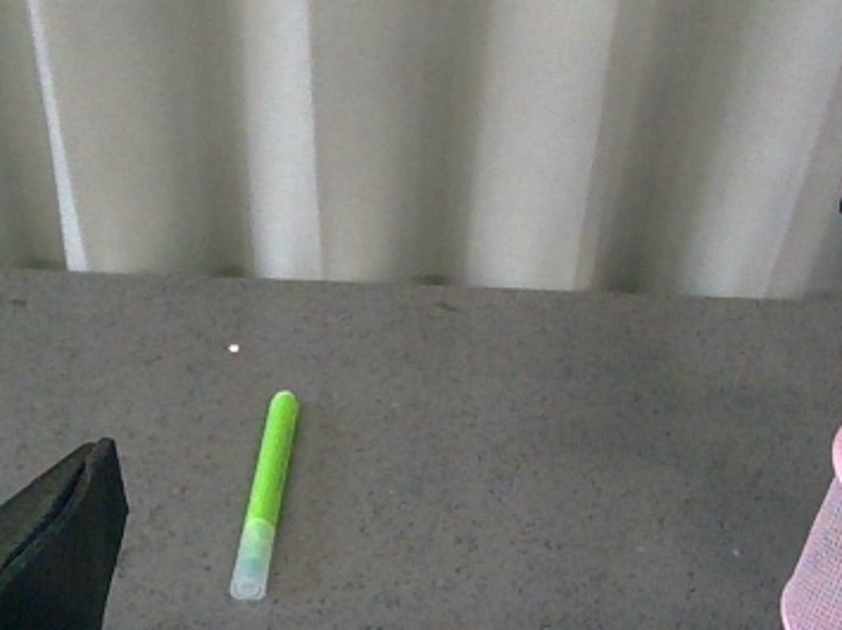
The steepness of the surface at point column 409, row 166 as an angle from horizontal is 87°.
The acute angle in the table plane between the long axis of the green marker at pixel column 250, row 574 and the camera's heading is 0°.
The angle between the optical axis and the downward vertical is 57°.
